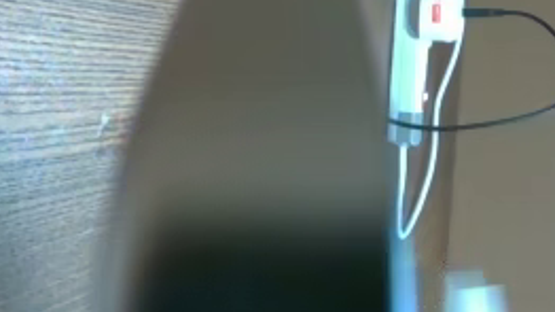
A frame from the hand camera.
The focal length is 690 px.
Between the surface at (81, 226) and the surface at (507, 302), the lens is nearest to the surface at (81, 226).
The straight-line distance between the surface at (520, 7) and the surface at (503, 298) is 0.426 m.
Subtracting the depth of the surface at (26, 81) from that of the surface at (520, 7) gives 0.749 m.
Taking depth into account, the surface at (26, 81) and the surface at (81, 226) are 0.061 m apart.
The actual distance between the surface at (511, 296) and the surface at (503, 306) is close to 0.022 m.
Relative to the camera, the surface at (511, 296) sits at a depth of 1.026 m.
